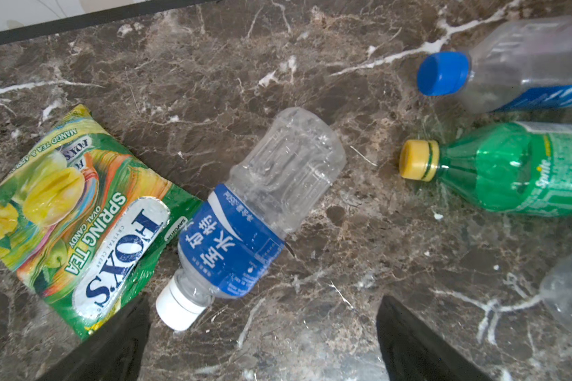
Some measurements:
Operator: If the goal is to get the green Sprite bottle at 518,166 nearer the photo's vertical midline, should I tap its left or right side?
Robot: right
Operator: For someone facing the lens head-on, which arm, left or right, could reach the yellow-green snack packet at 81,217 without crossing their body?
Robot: right
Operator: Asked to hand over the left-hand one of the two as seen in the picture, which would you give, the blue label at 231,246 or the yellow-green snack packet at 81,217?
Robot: the yellow-green snack packet
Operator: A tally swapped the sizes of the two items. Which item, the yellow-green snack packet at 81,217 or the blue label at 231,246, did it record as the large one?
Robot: the blue label
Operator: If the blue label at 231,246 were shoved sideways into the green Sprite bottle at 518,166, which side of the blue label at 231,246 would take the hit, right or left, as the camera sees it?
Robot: right
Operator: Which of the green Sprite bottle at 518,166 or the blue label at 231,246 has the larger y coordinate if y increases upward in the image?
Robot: the green Sprite bottle
